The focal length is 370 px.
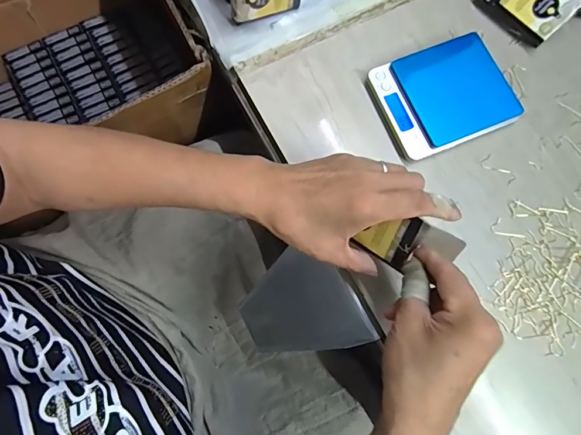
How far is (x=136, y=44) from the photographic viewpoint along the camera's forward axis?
2.201 feet

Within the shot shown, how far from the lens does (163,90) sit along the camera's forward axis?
0.40 metres

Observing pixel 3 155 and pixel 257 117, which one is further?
pixel 257 117

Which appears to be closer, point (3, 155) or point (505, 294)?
point (3, 155)

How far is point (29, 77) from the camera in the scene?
0.65 m

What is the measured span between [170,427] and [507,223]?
35.0cm

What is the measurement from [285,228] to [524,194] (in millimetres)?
252

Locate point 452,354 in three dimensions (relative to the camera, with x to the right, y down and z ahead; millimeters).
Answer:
(95, 81, 220)

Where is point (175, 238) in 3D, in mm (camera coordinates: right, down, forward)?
(-146, 27, 476)

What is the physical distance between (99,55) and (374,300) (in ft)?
2.09

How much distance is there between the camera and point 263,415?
0.44 m

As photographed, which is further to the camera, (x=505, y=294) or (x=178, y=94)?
(x=178, y=94)

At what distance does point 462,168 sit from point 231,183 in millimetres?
233

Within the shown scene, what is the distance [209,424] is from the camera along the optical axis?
0.43 m

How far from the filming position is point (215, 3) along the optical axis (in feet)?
1.31

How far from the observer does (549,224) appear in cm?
36.0

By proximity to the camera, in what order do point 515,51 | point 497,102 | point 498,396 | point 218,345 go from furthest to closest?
point 218,345 → point 515,51 → point 497,102 → point 498,396

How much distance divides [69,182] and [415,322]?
0.27m

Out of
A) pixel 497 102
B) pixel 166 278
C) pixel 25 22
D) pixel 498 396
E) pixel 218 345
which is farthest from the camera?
pixel 25 22

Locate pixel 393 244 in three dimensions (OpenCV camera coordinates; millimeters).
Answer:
(80, 21, 290)

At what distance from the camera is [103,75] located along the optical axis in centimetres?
65.8

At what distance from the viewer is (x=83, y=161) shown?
27.8 cm

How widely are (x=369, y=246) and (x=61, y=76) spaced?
0.64 metres
